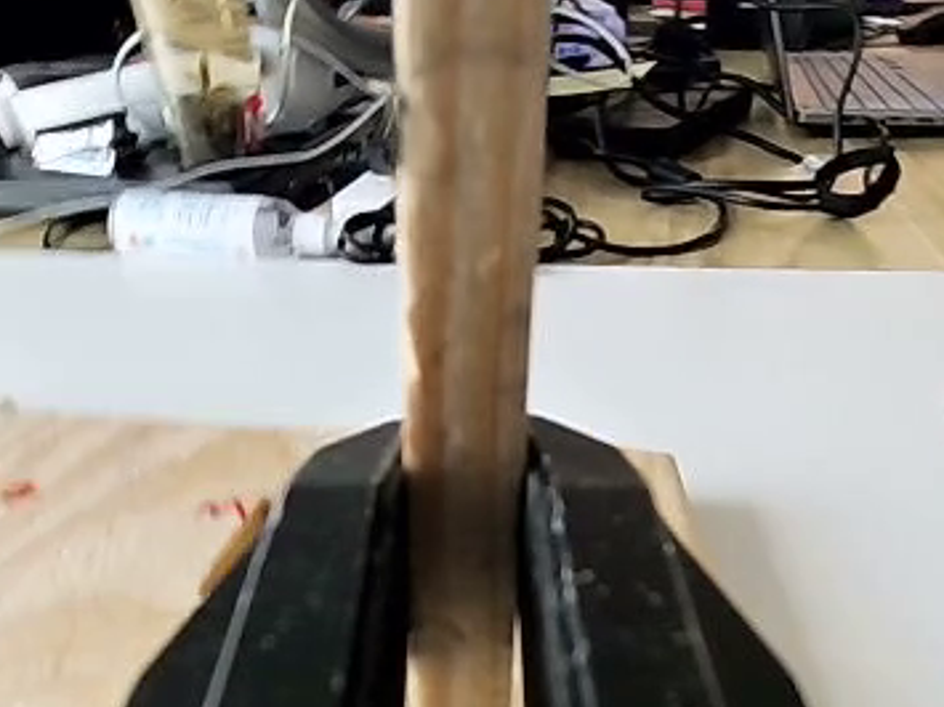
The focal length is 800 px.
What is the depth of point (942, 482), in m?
0.239
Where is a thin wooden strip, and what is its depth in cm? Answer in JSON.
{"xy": [474, 182], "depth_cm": 7.4}
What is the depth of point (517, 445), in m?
0.082
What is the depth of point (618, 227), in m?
0.474
